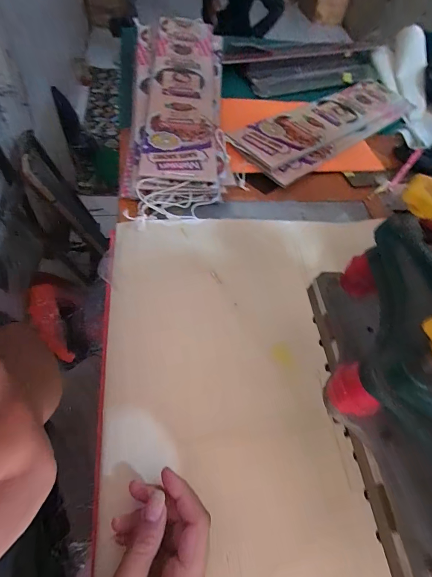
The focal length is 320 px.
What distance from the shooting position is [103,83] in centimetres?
223.1

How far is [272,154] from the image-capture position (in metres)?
0.595

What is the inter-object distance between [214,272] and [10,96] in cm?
118.7

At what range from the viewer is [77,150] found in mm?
2219

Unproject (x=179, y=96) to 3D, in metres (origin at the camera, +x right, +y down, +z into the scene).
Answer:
(-0.077, -0.399, 0.658)

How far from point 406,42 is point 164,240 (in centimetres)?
109.2

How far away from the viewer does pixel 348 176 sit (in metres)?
0.644

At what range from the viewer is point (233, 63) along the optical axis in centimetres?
78.5

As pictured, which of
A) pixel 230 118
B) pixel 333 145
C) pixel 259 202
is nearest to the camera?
pixel 259 202

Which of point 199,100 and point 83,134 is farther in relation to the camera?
point 83,134

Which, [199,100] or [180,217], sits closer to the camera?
[180,217]

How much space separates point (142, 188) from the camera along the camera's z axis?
516 millimetres

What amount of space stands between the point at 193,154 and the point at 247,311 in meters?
0.292

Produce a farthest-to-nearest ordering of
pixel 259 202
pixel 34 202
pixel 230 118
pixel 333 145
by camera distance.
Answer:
pixel 34 202 > pixel 230 118 > pixel 333 145 > pixel 259 202

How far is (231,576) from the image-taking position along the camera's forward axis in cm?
28.3

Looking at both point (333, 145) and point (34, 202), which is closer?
point (333, 145)

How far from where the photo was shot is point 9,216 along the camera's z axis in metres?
1.070

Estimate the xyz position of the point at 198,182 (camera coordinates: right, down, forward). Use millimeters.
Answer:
(-28, -171, 514)

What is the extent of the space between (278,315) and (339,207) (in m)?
0.273

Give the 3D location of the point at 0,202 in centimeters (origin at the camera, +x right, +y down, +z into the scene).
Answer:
(-69.1, -27.4, 101.5)

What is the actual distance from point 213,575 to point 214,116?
0.707 metres

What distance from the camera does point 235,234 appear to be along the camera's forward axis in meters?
0.492

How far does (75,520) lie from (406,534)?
0.370 m
